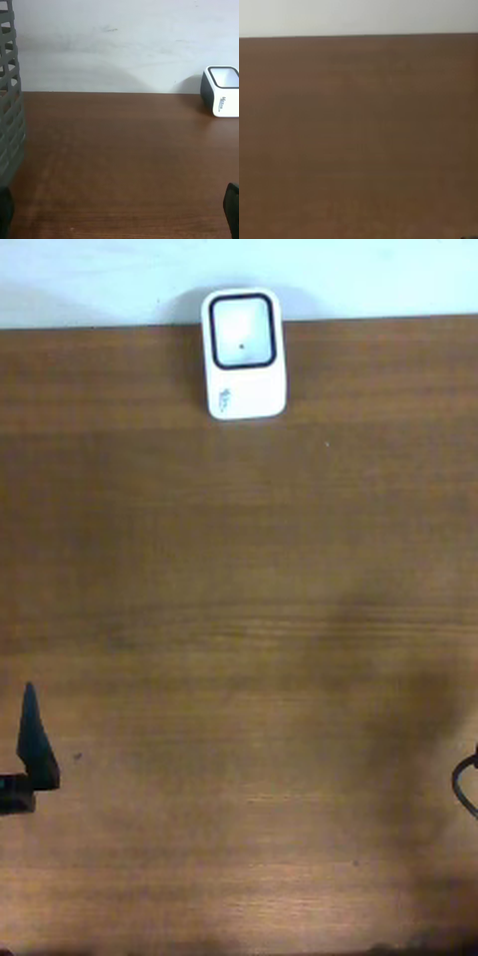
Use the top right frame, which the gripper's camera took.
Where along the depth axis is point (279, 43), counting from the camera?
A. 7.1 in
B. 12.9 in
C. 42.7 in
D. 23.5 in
D
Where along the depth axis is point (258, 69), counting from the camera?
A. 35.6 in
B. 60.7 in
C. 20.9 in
C
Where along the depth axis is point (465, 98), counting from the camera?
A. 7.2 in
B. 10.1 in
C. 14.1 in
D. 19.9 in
D
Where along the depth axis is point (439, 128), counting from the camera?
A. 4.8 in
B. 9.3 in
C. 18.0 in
C
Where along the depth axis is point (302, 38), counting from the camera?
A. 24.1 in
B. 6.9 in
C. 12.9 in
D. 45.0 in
A
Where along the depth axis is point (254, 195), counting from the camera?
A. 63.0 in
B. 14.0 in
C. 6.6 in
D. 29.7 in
B
